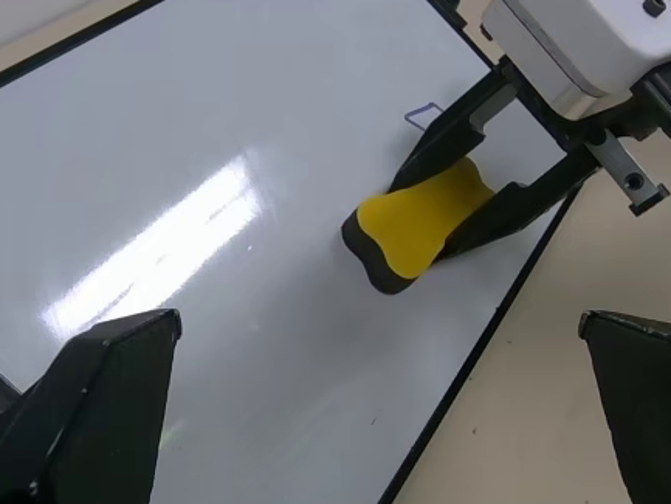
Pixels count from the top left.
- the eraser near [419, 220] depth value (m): 0.252
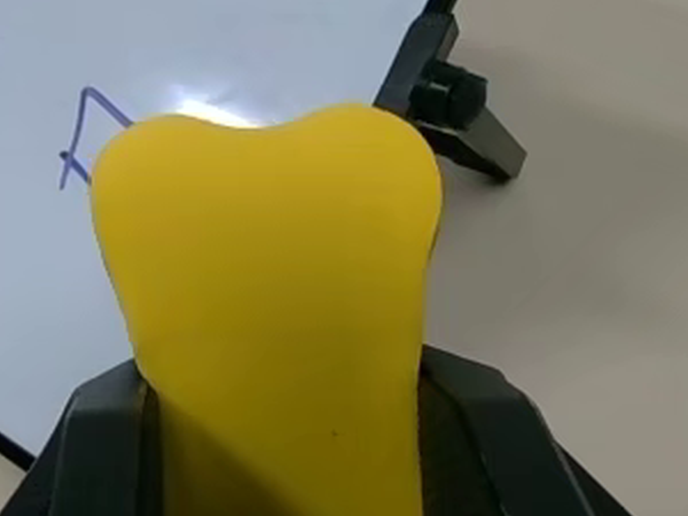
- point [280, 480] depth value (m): 0.087
